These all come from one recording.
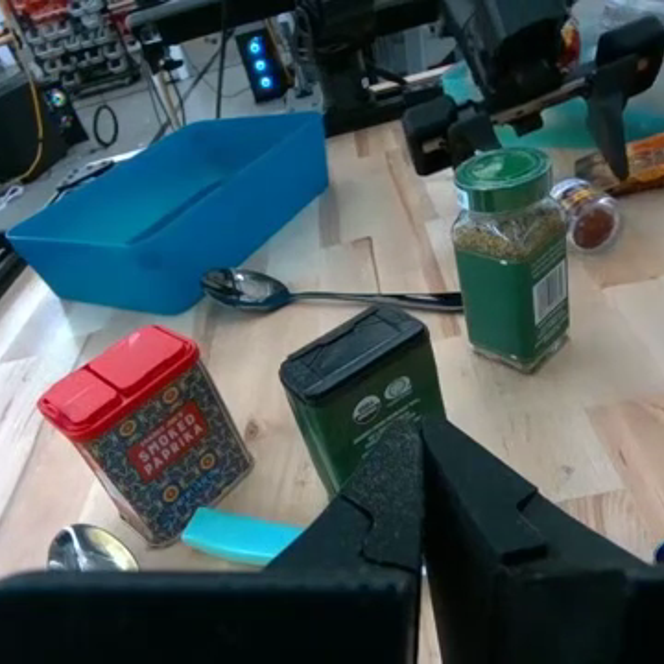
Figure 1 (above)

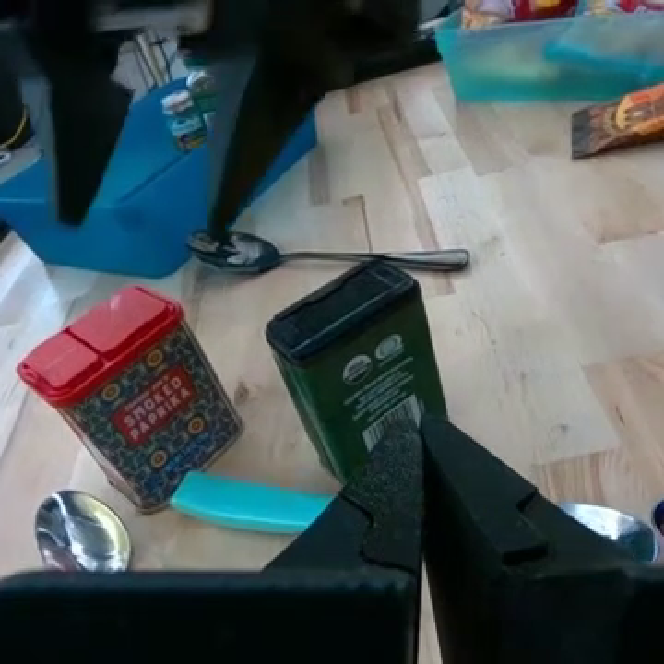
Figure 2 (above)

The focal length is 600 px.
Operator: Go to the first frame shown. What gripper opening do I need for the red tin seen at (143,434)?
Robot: To fit around the red tin seen at (143,434), the fingers should spread 0.063 m.
